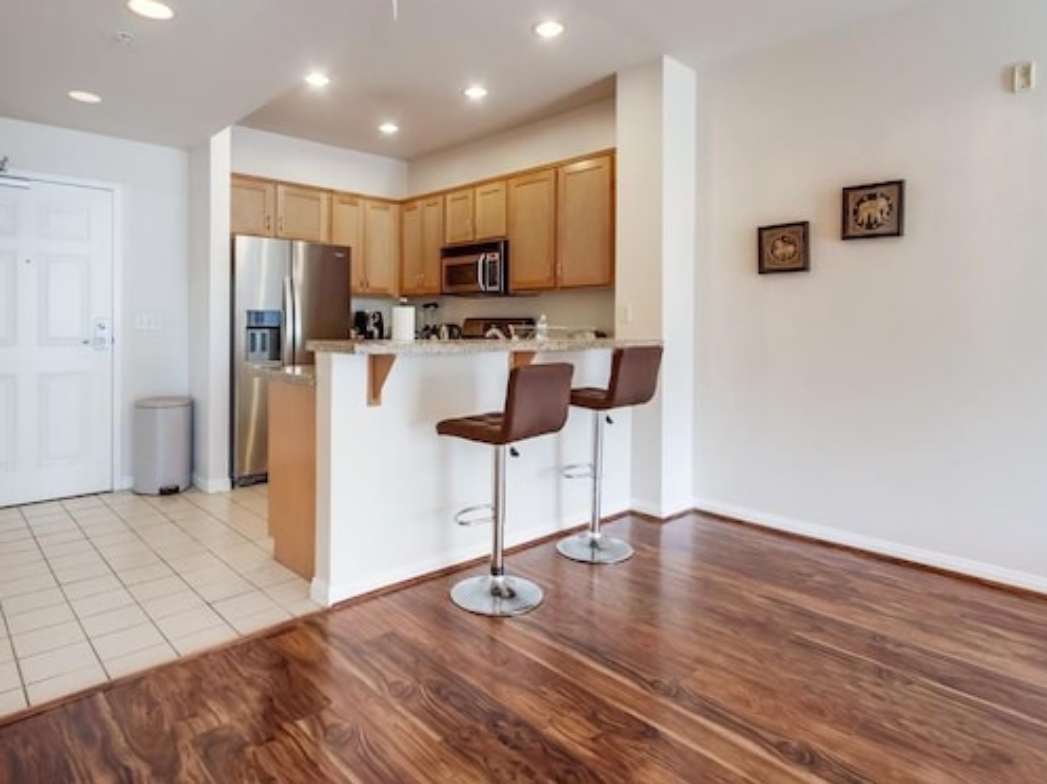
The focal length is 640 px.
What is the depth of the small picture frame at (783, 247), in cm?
346.7
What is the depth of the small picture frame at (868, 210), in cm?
314.8
